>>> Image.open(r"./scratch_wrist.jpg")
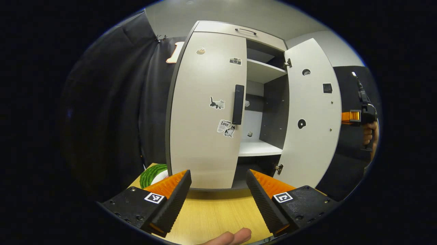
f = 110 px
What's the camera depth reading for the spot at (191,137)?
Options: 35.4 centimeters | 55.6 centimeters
35.4 centimeters
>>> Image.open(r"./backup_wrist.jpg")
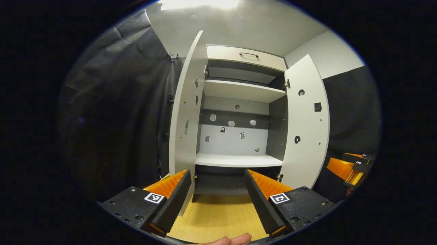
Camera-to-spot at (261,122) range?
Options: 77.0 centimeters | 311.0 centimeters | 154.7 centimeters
77.0 centimeters
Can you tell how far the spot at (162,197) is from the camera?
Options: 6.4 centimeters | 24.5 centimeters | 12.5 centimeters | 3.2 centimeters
6.4 centimeters
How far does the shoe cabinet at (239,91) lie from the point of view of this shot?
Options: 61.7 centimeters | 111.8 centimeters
61.7 centimeters
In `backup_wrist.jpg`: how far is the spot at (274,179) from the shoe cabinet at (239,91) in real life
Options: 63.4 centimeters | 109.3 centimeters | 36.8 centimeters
63.4 centimeters
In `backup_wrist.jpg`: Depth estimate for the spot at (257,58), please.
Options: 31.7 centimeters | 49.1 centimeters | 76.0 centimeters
49.1 centimeters
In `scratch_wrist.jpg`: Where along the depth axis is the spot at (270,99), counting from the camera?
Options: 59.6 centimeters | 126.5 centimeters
59.6 centimeters
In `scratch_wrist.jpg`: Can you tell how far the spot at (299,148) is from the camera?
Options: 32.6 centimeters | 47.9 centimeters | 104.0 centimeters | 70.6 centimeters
32.6 centimeters
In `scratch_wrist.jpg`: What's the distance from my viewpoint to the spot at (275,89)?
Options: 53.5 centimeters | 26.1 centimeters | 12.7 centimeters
53.5 centimeters
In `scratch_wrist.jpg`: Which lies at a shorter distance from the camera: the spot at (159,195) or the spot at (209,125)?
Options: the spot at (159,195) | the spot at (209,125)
the spot at (159,195)
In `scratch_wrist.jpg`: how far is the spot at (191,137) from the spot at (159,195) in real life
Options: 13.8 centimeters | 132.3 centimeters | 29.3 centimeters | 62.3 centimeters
29.3 centimeters
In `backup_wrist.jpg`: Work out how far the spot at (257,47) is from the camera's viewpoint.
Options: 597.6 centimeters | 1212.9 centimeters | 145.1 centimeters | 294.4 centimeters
145.1 centimeters
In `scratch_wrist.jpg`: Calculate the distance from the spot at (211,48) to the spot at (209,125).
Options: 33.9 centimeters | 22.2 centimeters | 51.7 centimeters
33.9 centimeters
